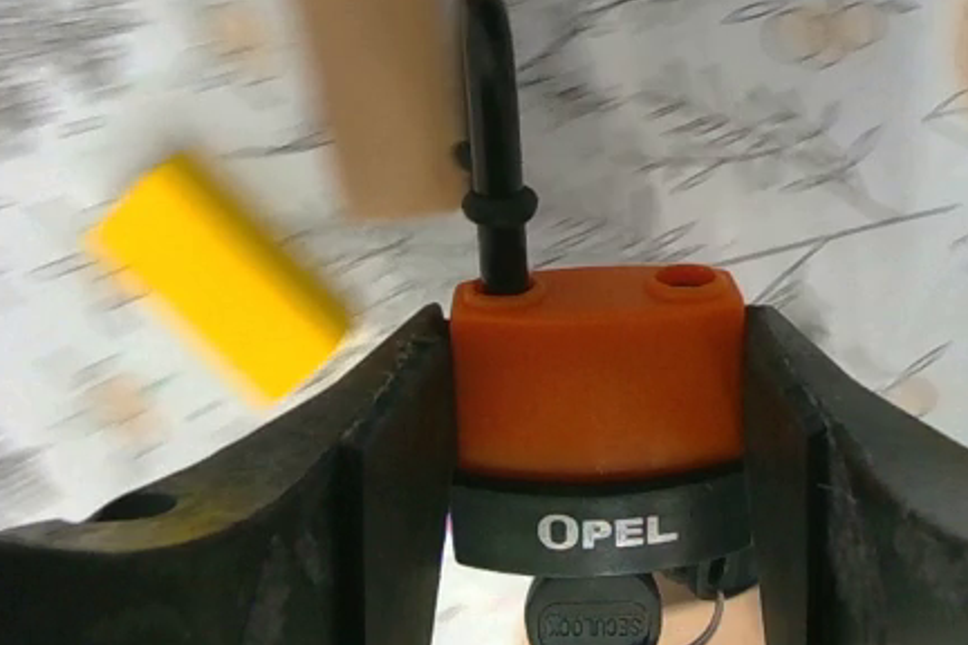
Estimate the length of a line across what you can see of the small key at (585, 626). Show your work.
Physical span ≈ 2.1 cm
Opposite edges: (527, 629), (660, 624)
Span in pixels = √((660 - 527)² + (629 - 624)²) = 133 px
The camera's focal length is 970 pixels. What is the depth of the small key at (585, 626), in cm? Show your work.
Depth = focal length · physical span / span in pixels = 970 · 2.1 / 133 = 15.3 cm
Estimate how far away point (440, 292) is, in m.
0.20
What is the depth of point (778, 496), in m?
0.11
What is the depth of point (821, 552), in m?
0.09
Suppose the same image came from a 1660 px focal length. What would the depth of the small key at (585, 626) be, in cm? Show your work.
Depth = focal length · physical span / span in pixels = 1660 · 2.1 / 133 = 26.2 cm
